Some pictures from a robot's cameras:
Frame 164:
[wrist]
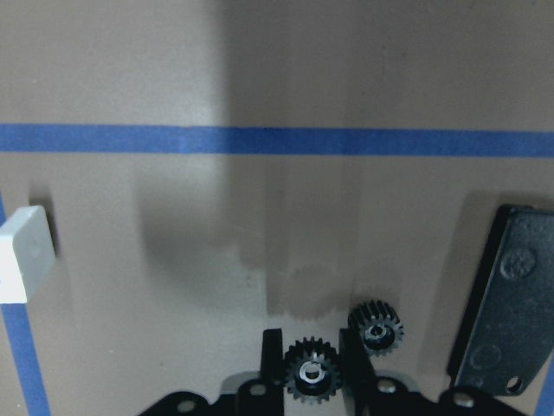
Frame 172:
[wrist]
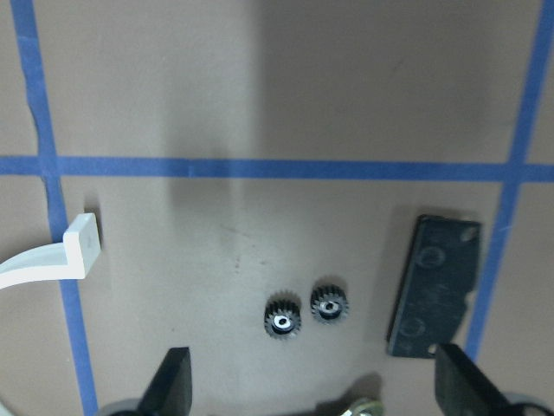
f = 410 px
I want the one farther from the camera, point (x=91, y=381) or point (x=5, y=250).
Looking at point (x=91, y=381) and point (x=5, y=250), the one further back is point (x=91, y=381).

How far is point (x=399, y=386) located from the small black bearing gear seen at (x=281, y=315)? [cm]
Measured point to point, point (x=399, y=386) and the small black bearing gear seen at (x=281, y=315) are 10.3 centimeters apart.

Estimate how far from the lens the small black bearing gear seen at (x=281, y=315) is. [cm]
Looking through the camera, the small black bearing gear seen at (x=281, y=315) is about 23.5 centimeters away.

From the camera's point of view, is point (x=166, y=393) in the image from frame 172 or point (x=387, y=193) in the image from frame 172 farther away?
Comparing how far point (x=387, y=193) in the image from frame 172 and point (x=166, y=393) in the image from frame 172 are from the camera, the farther is point (x=387, y=193) in the image from frame 172.

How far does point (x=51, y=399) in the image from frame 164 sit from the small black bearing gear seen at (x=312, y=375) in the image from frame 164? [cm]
The direct distance between the small black bearing gear seen at (x=312, y=375) in the image from frame 164 and point (x=51, y=399) in the image from frame 164 works out to 12.3 centimeters.

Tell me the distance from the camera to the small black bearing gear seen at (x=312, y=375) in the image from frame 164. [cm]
The small black bearing gear seen at (x=312, y=375) in the image from frame 164 sits 15.1 centimeters from the camera.

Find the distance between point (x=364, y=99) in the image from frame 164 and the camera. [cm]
The distance between the lens and point (x=364, y=99) in the image from frame 164 is 14.7 centimeters.

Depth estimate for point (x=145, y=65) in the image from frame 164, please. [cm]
From the lens, point (x=145, y=65) in the image from frame 164 is about 13.7 centimeters away.

